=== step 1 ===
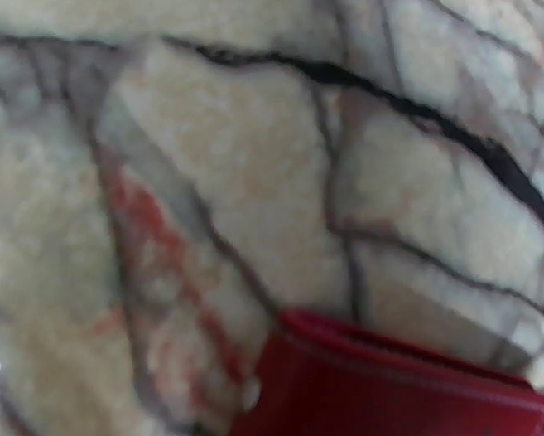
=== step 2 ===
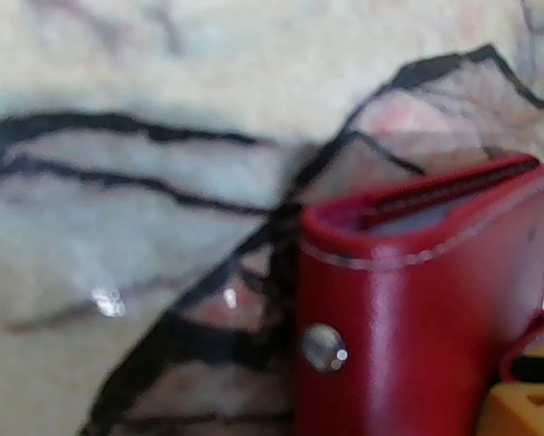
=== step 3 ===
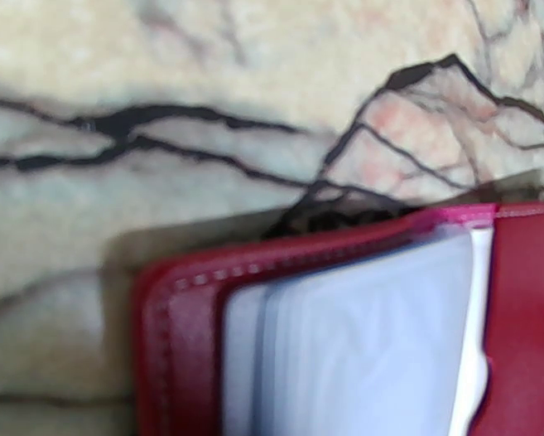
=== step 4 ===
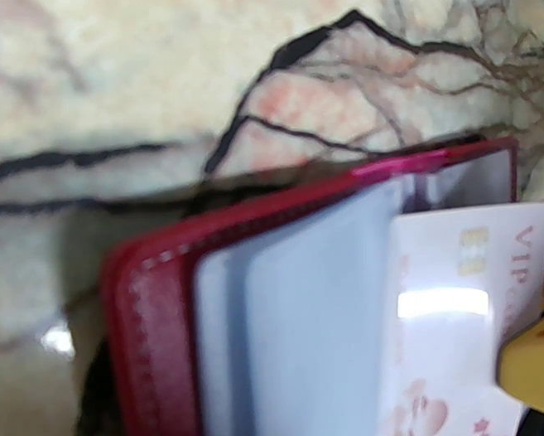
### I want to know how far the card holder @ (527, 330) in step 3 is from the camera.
14.8 cm

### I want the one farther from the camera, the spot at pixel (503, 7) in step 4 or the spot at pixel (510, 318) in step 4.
the spot at pixel (503, 7) in step 4

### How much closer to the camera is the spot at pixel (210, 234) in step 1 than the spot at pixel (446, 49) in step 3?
2.0 cm

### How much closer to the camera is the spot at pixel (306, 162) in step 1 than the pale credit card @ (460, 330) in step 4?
3.0 cm

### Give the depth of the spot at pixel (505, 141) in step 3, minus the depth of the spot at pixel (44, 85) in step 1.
6.1 cm

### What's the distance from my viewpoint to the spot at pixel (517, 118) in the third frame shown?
15.2 cm

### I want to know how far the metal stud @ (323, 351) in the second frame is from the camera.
6.9 cm

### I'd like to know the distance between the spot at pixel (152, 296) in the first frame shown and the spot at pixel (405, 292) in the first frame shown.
5.0 cm

